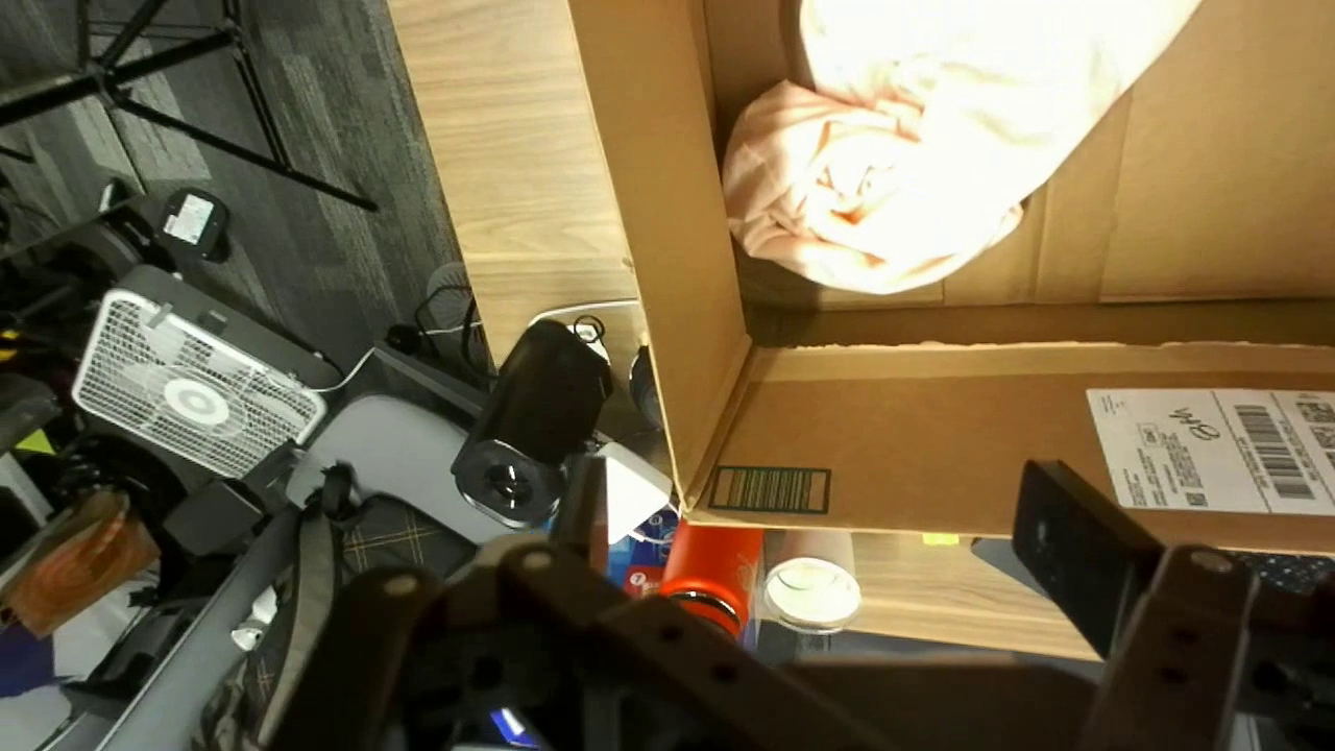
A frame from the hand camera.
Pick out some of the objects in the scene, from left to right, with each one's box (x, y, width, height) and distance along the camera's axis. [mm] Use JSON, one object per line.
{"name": "black metal stand", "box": [0, 0, 379, 212], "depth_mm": 1146}
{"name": "white box fan", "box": [73, 266, 266, 213], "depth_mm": 1886}
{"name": "plaid backpack", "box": [192, 463, 284, 288], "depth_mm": 1280}
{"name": "black cylindrical speaker", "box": [452, 320, 160, 208], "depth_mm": 700}
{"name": "cardboard box", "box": [569, 0, 766, 552], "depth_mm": 565}
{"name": "red bottle", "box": [659, 519, 104, 119], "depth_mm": 618}
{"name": "light pink cloth", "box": [723, 0, 475, 294], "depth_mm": 502}
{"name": "white cup", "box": [763, 530, 98, 103], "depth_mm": 751}

